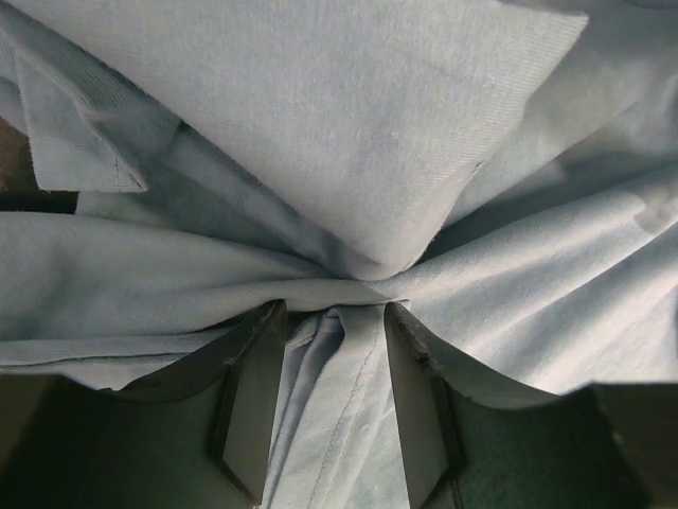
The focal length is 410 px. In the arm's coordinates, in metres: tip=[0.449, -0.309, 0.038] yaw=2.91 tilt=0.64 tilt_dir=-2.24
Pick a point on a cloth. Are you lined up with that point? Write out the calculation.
Cloth: pixel (462, 161)
Spot straight below the gripper: (334, 310)
Error right in the image: about 0.015 m
Error up in the image: about 0.056 m
Image right, in the arm's axes = (cos(yaw), sin(yaw)) = (cos(2.91), sin(2.91)) = (-0.973, 0.230)
Image up, in the arm's axes = (-sin(yaw), cos(yaw)) = (-0.230, -0.973)
Move = error right * image right + error up * image up = 0.015 * (-0.973, 0.230) + 0.056 * (-0.230, -0.973) = (-0.027, -0.051) m
Target = tip + move = (0.449, -0.309) + (-0.027, -0.051) = (0.422, -0.360) m
Length of the move = sqrt((-0.027)^2 + (-0.051)^2) = 0.058 m
Lined up (within 0.02 m)? 0.058 >= 0.02, so no
